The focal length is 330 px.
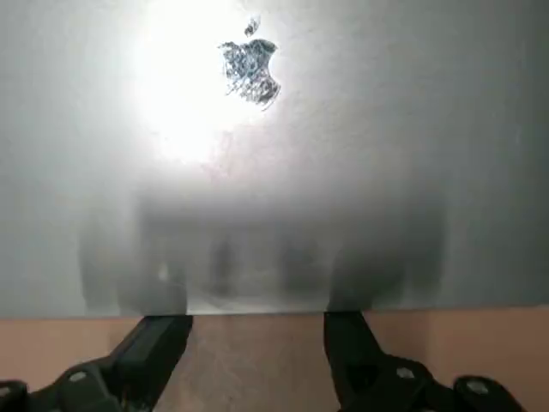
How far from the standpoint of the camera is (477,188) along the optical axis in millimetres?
128

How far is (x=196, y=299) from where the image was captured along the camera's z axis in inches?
5.41

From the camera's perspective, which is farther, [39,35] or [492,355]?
[492,355]

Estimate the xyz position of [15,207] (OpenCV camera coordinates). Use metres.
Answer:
(-0.105, -0.001, 0.132)

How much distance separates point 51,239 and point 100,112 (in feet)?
0.184

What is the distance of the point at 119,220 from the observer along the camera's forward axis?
0.132m

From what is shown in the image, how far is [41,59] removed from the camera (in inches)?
4.80

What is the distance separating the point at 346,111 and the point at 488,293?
0.095 meters

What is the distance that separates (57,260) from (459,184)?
6.46 inches

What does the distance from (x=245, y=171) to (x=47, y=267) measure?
0.303ft

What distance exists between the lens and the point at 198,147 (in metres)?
0.126

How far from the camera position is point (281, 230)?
131 mm

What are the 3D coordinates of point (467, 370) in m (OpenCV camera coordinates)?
(0.085, 0.071, 0.146)

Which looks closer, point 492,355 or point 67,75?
point 67,75

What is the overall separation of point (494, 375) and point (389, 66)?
14.0 centimetres

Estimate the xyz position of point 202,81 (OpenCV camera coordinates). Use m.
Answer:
(-0.028, -0.047, 0.122)

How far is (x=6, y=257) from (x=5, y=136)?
5.0cm

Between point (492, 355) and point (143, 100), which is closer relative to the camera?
point (143, 100)

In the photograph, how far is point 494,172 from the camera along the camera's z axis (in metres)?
0.127

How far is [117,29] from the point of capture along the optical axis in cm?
11.9

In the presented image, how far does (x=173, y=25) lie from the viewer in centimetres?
11.9
